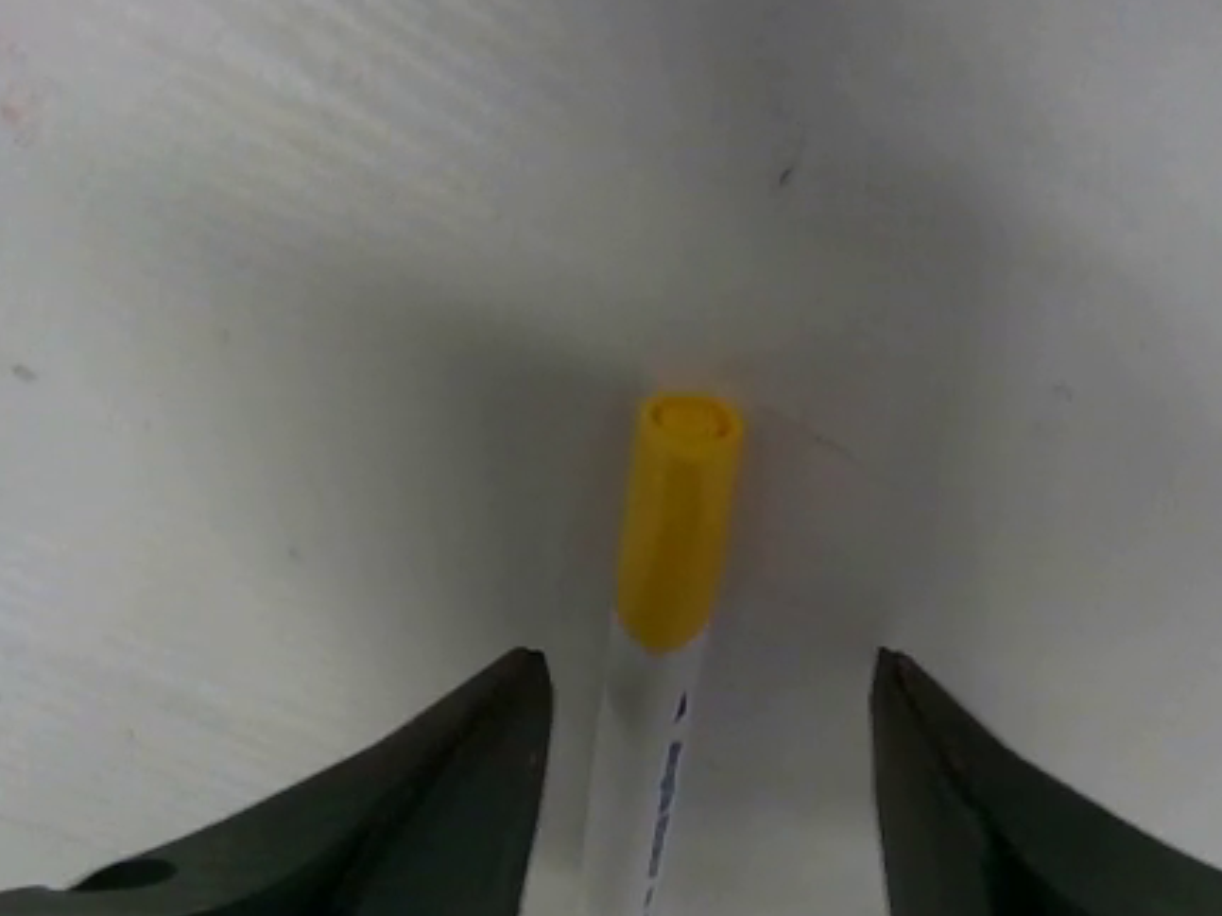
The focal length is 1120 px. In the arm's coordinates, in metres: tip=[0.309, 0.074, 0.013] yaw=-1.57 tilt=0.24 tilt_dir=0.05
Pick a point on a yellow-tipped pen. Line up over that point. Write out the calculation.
Yellow-tipped pen: at (656, 707)
Going straight down, the gripper lands at: (708, 664)
Offset right in the picture ≈ -0.007 m
Offset up in the picture ≈ -0.008 m
Picture right, in the arm's axes = (cos(yaw), sin(yaw)) = (cos(-1.57), sin(-1.57)) = (0.001, -1.000)
Picture up, in the arm's axes = (-sin(yaw), cos(yaw)) = (1.000, 0.001)
Move = offset right · picture right + offset up · picture up = -0.007 · (0.001, -1.000) + (-0.008) · (1.000, 0.001) = (-0.008, 0.007) m
New position = tip + move = (0.309, 0.074) + (-0.008, 0.007) = (0.301, 0.081) m
Length of the move = √((-0.008)² + 0.007²) = 0.011 m
Lined up to begin with (within 0.02 m)? 0.011 < 0.02, so yes
